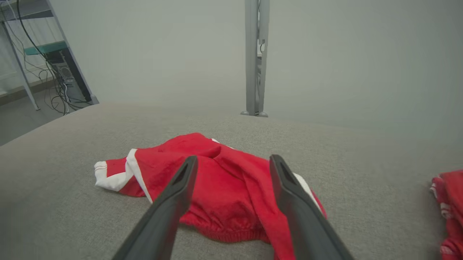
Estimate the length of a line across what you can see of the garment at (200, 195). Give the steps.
Real size: about 9.3 cm
Opposite edges: (189, 225), (221, 144)
Size in the image = sqrt((221 - 189)^2 + (225 - 144)^2) = 87 px
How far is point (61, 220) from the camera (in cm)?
22.6
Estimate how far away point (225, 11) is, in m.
0.579
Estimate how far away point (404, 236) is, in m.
0.185
